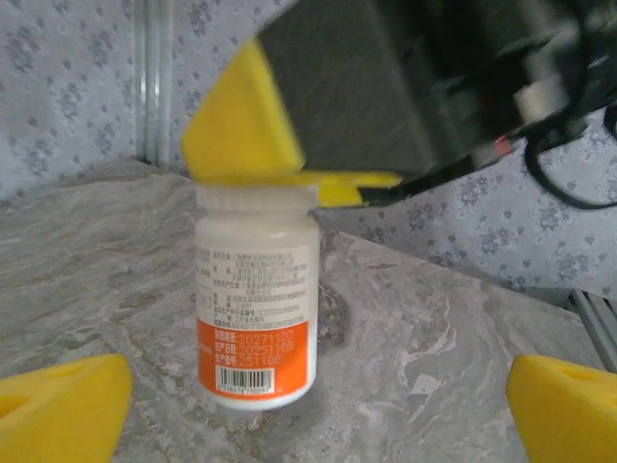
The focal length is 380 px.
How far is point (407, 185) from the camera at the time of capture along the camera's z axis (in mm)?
156

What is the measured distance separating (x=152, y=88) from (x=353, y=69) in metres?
0.623

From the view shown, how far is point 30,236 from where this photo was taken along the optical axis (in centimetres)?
40.9

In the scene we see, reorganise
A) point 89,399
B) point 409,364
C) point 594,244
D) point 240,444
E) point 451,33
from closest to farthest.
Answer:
point 89,399, point 451,33, point 240,444, point 409,364, point 594,244

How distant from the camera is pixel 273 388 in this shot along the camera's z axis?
123 millimetres

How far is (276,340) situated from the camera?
12.2 cm

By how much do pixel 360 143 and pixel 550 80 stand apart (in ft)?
0.180

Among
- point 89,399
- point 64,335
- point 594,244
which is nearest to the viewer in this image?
point 89,399

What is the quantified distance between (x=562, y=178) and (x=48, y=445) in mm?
606

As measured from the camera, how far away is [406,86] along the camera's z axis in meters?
0.096

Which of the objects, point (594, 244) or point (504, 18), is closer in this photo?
point (504, 18)

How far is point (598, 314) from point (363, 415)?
0.418 m

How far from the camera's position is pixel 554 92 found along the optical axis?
0.100 metres

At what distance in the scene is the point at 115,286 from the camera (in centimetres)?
37.2

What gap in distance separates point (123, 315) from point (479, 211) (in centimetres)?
48.8

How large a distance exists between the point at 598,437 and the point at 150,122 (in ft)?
2.315

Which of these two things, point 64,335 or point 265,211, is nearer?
point 265,211

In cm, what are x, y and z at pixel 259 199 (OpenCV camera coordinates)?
(-1.5, -0.9, 11.5)

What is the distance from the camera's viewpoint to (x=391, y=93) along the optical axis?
9.5 centimetres

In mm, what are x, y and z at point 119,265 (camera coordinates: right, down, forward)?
(-198, 35, 400)

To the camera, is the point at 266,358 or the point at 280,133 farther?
the point at 266,358

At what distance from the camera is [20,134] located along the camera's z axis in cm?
46.3

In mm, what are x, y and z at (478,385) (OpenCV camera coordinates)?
(162, 147, 360)
